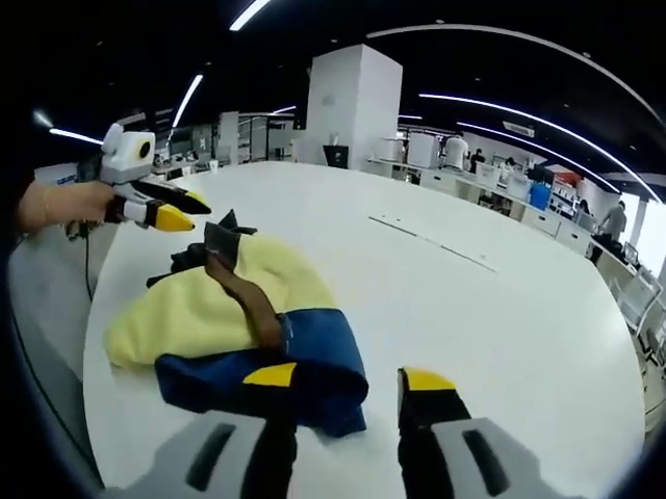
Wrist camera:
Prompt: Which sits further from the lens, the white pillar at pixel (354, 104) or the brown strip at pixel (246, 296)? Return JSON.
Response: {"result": "white pillar"}

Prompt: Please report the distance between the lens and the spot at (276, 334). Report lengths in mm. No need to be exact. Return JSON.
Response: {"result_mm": 137}

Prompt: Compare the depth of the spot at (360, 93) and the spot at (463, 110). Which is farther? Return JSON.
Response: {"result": "spot at (463, 110)"}

